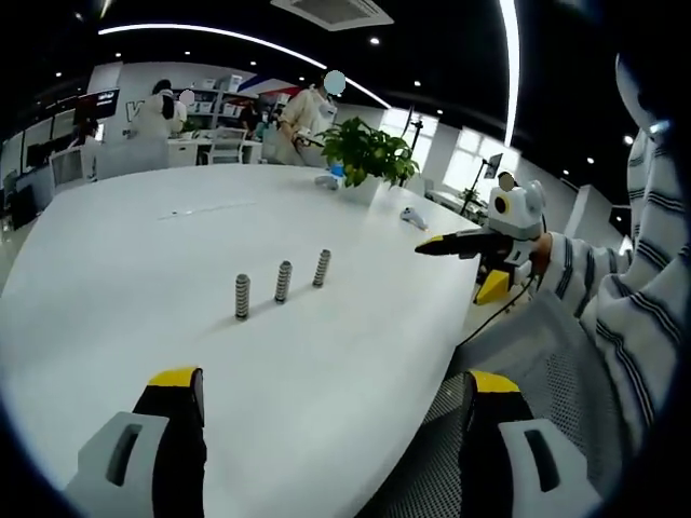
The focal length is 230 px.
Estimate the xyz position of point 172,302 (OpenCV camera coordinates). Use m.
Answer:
(-0.208, 0.041, 0.227)

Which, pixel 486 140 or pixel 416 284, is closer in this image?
pixel 416 284

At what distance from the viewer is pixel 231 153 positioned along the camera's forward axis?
288.6 cm

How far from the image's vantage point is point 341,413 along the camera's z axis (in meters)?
0.18

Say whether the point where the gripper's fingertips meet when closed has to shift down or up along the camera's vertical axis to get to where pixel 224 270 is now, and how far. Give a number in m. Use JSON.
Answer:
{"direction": "up", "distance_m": 0.057}

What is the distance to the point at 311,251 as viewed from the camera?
43.6cm

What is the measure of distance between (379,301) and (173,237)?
38.7 cm

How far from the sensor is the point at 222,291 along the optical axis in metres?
0.27

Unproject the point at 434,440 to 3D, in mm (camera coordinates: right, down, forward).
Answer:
(103, 186, 180)

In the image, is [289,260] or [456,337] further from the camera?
[289,260]

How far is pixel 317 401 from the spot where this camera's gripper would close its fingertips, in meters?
0.10

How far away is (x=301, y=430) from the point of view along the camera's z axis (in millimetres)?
160

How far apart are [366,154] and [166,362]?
80.8cm

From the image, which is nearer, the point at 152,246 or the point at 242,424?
the point at 242,424

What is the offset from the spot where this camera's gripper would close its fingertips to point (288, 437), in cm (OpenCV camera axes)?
(-4.6, 8.2, 3.4)

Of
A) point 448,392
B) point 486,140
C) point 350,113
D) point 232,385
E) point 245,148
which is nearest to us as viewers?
point 232,385

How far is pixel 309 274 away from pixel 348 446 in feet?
0.86

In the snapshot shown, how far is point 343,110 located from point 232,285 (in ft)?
23.78

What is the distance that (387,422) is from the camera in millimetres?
183

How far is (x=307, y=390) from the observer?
197 millimetres

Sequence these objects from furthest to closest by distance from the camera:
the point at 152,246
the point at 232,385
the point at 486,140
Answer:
1. the point at 486,140
2. the point at 152,246
3. the point at 232,385

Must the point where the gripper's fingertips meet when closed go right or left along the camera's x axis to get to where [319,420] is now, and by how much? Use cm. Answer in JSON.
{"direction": "left", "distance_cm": 2.2}

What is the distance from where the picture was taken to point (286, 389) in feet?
0.63

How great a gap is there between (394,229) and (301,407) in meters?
0.63

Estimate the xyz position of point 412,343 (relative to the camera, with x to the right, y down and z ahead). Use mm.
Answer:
(101, 102, 291)

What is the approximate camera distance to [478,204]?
286.3 centimetres

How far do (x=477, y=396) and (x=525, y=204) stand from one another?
262 mm
